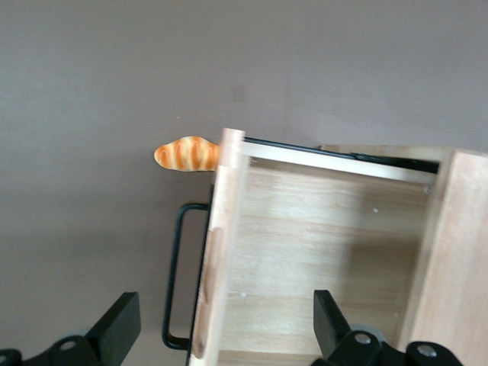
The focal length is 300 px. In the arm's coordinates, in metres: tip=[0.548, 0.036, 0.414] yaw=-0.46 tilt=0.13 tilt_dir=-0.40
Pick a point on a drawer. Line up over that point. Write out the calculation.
Drawer: pixel (320, 252)
Where the gripper would land: (217, 228)
Gap right in the picture ≈ 0.138 m
Gap up in the picture ≈ -0.069 m
Picture right, in the arm's axes = (cos(yaw), sin(yaw)) = (cos(-0.46), sin(-0.46)) = (0.896, -0.444)
Picture up, in the arm's axes = (-sin(yaw), cos(yaw)) = (0.444, 0.896)
Move = gap right × picture right + gap up × picture up = 0.138 × (0.896, -0.444) + (-0.069) × (0.444, 0.896) = (0.093, -0.123) m
Target = tip + move = (0.548, 0.036) + (0.093, -0.123) = (0.641, -0.087) m
Length of the move = √(0.093² + (-0.123)²) = 0.154 m
Already lined up (within 0.02 m)? 0.154 ≥ 0.02, so no
